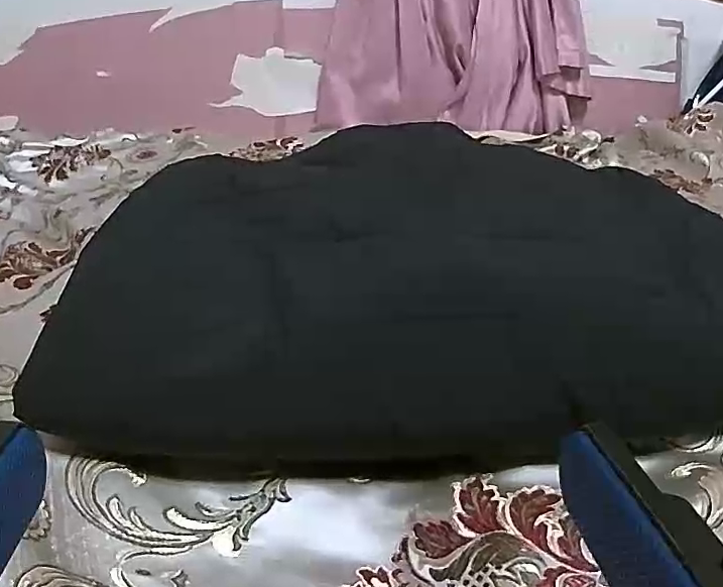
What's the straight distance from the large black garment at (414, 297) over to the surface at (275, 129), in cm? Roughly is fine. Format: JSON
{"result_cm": 126}
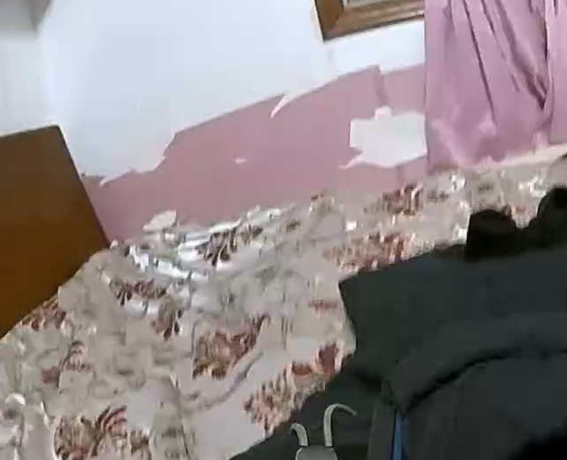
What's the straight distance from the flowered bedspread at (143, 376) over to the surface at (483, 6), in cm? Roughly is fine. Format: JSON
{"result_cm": 122}
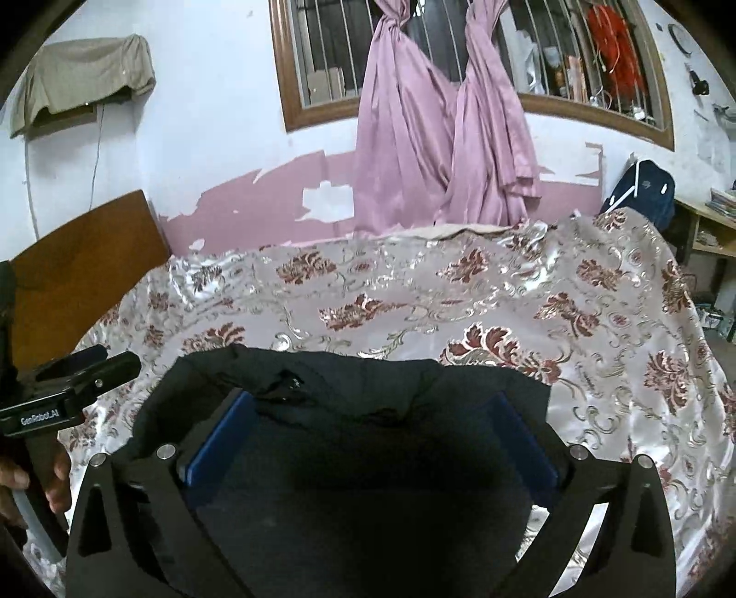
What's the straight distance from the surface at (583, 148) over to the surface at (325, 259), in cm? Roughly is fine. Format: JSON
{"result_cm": 106}
